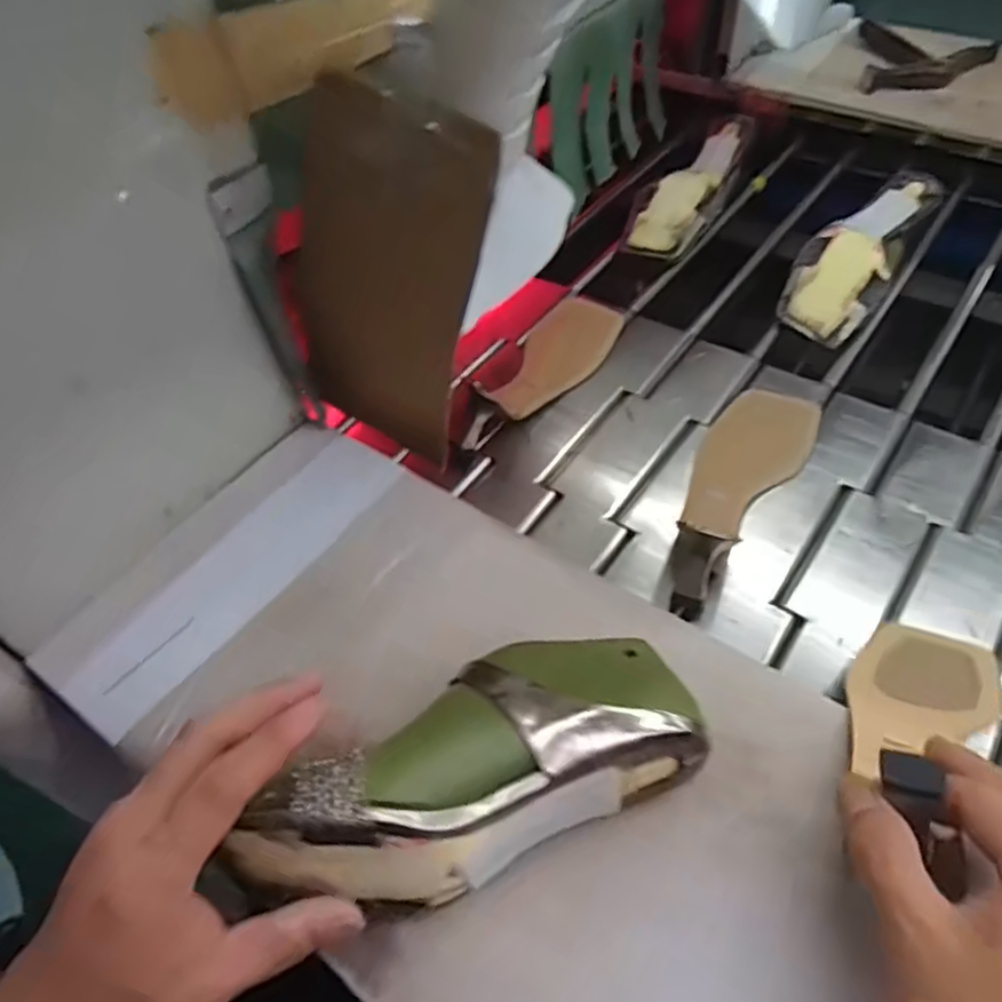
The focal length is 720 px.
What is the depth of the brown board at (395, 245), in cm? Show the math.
Opposite edges: (418, 98), (357, 420)
Actual size ≈ 20.1 cm
Size in the image = sqrt((418 - 357)^2 + (420 - 98)^2) = 328 px
Distance from the camera = focal length * actual size / size in the image = 720 * 20.1 / 328 = 44.1 cm
